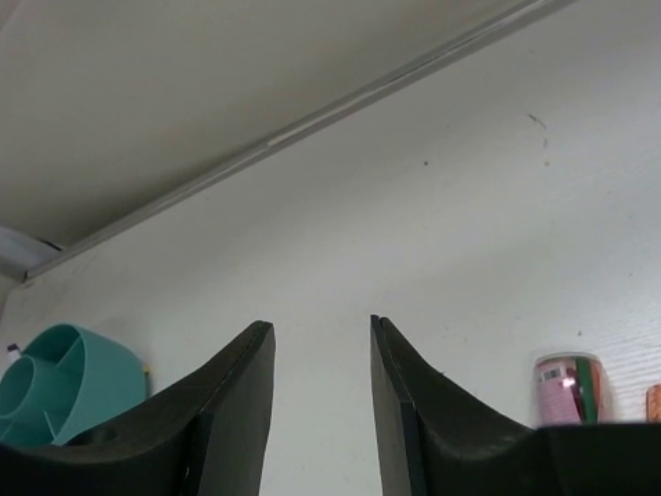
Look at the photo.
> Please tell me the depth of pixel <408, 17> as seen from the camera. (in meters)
0.577 meters
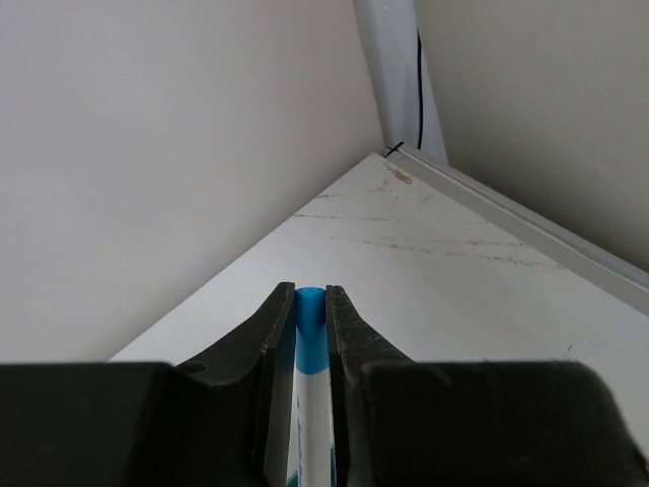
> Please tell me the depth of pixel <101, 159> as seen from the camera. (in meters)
0.319 meters
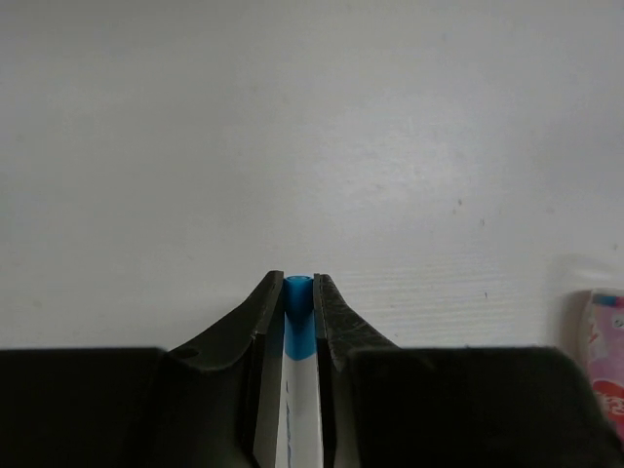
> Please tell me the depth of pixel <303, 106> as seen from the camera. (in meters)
0.232 meters
